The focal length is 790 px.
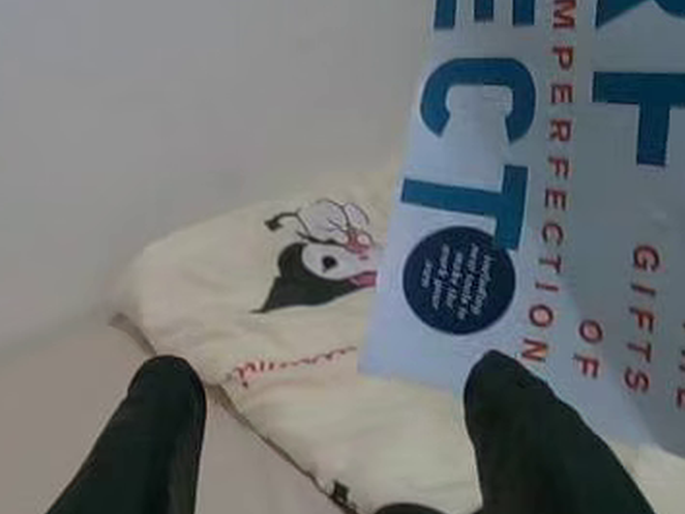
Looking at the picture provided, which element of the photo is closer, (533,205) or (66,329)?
(533,205)

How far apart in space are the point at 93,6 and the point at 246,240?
29.6 cm

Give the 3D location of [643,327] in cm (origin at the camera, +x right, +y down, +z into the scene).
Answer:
(8.5, 2.0, 23.0)

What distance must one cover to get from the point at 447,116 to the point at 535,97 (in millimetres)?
32

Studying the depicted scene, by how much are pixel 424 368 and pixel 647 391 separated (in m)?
0.07

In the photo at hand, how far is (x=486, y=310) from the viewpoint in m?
0.26

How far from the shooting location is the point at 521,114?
252 millimetres

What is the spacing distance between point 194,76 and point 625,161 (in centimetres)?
70.7

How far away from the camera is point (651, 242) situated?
8.88 inches

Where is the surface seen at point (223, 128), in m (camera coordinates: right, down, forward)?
(-0.139, -0.149, 0.908)

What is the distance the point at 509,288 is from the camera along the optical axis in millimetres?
258

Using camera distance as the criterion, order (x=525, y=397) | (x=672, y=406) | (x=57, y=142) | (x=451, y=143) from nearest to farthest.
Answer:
(x=525, y=397)
(x=672, y=406)
(x=451, y=143)
(x=57, y=142)

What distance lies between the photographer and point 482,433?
4.00 inches

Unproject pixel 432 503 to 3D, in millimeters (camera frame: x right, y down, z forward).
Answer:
(64, 179, 577)

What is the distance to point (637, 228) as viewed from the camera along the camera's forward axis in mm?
228

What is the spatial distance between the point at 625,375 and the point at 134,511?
0.20 meters

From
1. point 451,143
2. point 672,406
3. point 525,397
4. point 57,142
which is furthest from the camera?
point 57,142

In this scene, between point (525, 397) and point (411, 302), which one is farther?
point (411, 302)

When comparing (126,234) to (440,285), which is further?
(126,234)

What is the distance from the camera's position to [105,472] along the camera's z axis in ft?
0.25

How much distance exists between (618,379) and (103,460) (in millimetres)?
191

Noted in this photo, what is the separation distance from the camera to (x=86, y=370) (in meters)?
0.81

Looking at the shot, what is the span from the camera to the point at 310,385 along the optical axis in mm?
701
